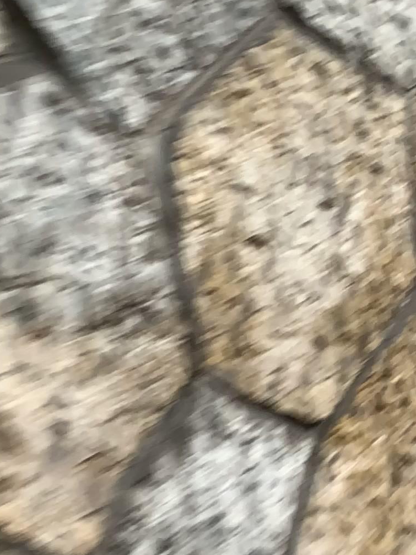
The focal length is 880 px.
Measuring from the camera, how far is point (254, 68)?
91cm

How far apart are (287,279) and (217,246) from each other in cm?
11

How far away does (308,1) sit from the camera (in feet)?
3.15

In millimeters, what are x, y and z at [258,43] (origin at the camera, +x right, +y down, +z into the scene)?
(53, -243, 918)

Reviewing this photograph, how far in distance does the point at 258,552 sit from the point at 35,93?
21.0 inches

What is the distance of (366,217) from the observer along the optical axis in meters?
1.03

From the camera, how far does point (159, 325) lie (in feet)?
2.79

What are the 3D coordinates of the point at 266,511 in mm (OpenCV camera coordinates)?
(65, 256, 950)

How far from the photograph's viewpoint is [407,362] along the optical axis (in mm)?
1103

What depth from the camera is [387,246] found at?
41.7 inches

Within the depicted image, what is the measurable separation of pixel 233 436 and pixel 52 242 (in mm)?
289

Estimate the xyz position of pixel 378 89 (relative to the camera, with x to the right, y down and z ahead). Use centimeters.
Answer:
(20, -22, 104)

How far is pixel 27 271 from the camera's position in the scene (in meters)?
0.76

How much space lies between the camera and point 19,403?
2.50 ft

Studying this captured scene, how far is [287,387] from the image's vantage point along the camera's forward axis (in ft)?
3.16
